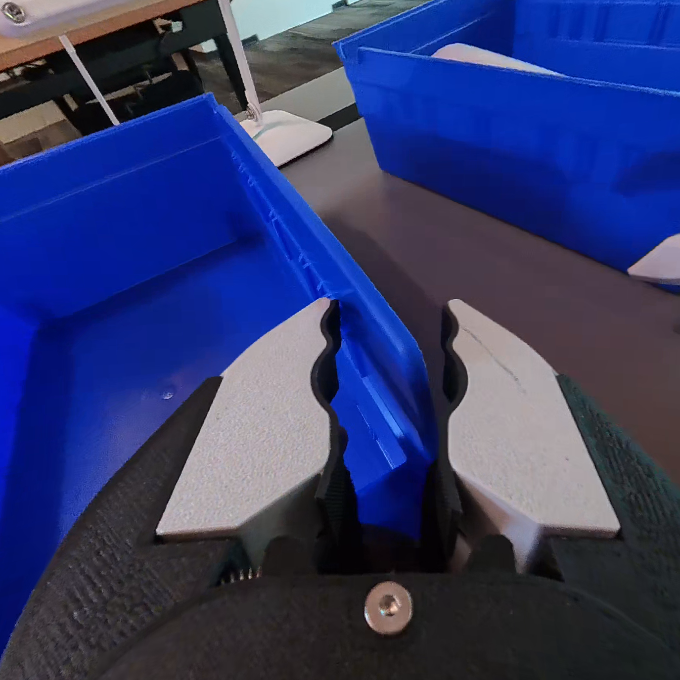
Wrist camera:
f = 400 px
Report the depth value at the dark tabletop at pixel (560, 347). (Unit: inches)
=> 7.6 in
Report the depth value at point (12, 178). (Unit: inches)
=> 10.7 in
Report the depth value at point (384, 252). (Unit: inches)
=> 11.2 in
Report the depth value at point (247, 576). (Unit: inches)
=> 2.7 in
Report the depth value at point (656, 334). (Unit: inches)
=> 7.1 in
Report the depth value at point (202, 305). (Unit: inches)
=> 11.7 in
